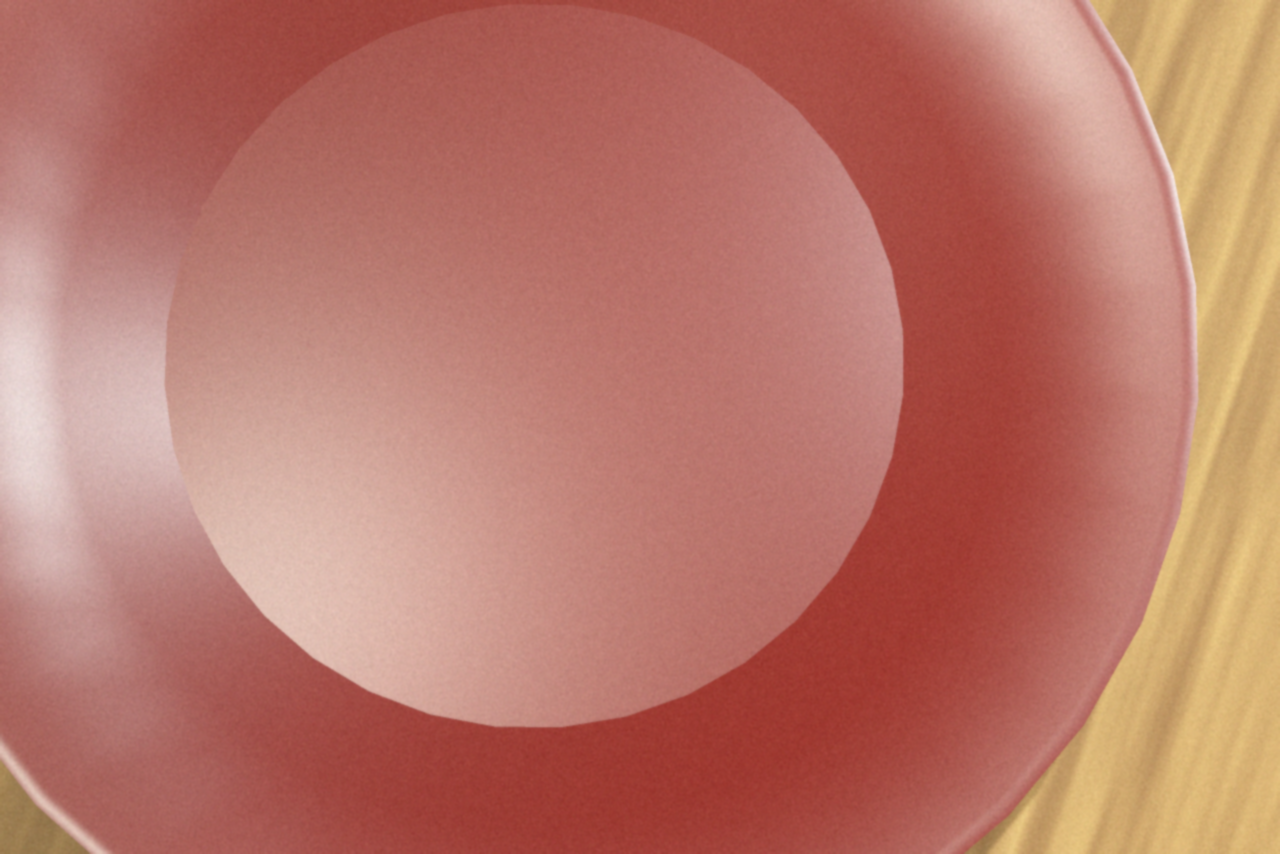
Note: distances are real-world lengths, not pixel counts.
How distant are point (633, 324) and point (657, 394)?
1.3cm

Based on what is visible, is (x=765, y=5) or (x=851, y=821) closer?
(x=851, y=821)

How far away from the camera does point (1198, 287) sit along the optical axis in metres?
0.54

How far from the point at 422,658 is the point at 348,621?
0.046 ft

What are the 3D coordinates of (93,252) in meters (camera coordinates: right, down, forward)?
(-0.093, -0.030, 0.532)

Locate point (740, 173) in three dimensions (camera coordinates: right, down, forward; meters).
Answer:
(0.017, -0.044, 0.540)

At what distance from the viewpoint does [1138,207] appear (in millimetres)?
522

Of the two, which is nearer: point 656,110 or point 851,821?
point 851,821

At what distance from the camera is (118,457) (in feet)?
1.73

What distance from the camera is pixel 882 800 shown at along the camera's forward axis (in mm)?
507

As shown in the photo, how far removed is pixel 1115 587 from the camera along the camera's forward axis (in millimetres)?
510

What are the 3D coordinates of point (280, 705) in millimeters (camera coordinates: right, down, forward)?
(-60, 46, 519)

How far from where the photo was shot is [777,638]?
0.53 meters

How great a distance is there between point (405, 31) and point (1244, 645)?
0.18 m

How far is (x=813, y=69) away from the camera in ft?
1.77

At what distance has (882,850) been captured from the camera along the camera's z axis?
0.50 m

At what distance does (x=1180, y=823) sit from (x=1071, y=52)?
13.1cm

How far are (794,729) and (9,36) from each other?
176 millimetres

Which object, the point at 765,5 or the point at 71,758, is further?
the point at 765,5

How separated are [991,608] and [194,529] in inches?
5.28

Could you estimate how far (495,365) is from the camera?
53.4cm
